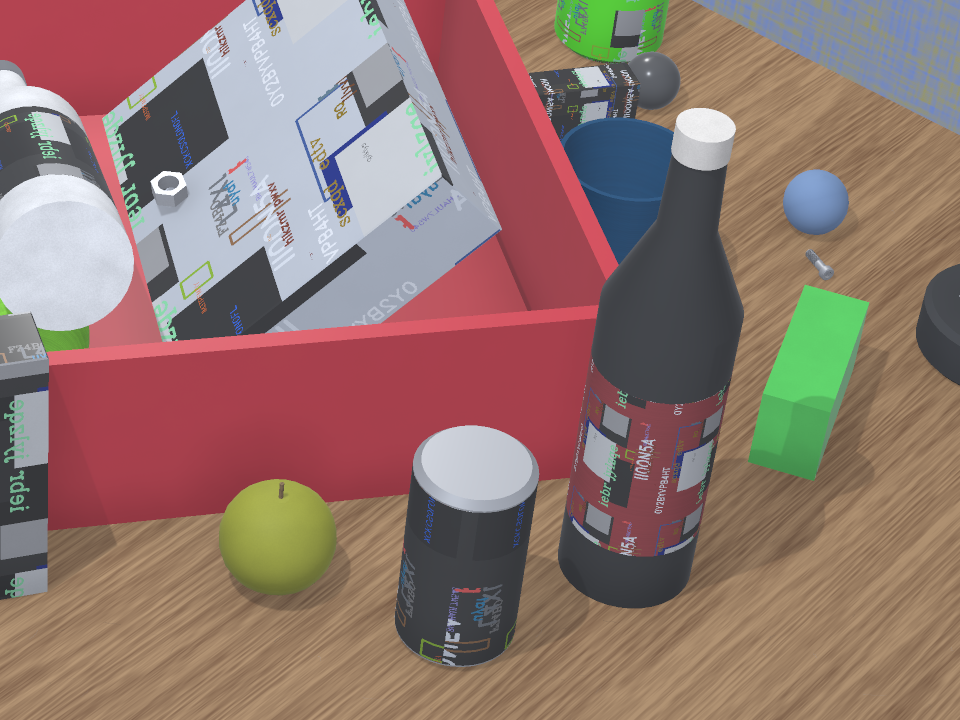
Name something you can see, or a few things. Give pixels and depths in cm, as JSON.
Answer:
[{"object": "can", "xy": [465, 545], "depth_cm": 145.3}, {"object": "ball", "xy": [815, 202], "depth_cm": 182.2}]

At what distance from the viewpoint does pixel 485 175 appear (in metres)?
1.821

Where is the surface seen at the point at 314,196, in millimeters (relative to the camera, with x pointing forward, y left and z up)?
(1613, 95, 94)

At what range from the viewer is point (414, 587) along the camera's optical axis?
1489 millimetres

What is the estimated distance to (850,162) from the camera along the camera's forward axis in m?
1.921

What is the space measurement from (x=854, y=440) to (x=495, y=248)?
0.880 feet

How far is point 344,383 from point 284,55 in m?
0.255

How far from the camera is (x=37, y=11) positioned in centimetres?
180.4

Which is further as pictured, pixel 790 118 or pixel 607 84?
pixel 790 118

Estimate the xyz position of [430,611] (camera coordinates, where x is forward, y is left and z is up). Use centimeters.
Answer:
(148.9, 2.6, -13.3)

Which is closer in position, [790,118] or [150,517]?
[150,517]

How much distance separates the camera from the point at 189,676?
4.887 ft

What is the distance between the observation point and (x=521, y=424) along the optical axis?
1604 millimetres

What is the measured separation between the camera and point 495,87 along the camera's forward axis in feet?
5.842

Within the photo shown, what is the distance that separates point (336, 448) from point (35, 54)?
15.97 inches

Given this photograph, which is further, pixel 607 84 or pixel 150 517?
pixel 607 84

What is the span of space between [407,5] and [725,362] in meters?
0.503

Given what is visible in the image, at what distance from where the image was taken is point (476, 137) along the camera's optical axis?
183.4 cm
